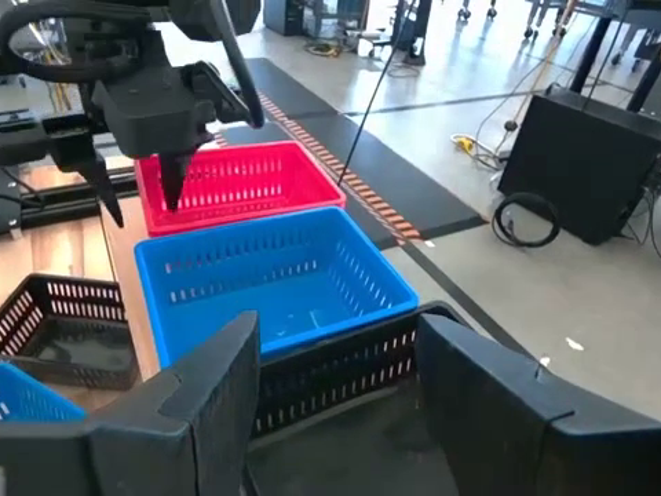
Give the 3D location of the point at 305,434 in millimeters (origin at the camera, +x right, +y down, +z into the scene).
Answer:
(-15, 106, 252)

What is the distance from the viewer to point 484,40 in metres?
5.28

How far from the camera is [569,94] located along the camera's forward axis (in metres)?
2.24

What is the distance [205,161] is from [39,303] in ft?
0.86

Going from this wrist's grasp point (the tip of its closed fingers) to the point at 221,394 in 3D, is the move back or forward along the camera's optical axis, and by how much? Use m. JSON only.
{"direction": "back", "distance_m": 0.042}

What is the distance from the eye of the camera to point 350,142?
293.7 cm

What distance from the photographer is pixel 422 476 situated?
0.796 ft

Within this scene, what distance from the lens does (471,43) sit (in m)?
5.23

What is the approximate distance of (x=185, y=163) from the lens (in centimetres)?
34.5

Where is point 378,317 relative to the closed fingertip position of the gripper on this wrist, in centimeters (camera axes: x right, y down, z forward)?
(2.3, 2.0, 14.5)

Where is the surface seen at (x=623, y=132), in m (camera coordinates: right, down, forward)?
(1.243, -0.490, 1.966)

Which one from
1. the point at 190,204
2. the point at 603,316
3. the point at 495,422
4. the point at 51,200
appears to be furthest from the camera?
the point at 603,316

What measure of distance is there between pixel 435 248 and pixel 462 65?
10.768ft

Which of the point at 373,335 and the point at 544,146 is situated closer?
the point at 373,335

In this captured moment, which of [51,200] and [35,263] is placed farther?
[51,200]

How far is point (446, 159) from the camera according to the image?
2.89 meters

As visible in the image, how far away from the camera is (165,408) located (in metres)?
0.06

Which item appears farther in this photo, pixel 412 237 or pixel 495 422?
pixel 412 237

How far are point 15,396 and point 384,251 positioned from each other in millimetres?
1747

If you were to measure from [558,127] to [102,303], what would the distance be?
2.21 metres

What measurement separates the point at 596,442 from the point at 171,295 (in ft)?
0.97

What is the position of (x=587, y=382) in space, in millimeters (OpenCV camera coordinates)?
(879, 461, 1575)

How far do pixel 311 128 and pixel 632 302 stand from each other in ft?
6.80

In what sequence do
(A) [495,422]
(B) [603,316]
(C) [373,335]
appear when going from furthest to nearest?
(B) [603,316]
(C) [373,335]
(A) [495,422]

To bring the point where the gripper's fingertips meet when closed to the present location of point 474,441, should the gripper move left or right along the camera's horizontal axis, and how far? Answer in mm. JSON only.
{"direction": "right", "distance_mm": 22}

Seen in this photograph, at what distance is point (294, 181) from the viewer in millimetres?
436

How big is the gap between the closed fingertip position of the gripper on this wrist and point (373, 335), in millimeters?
151
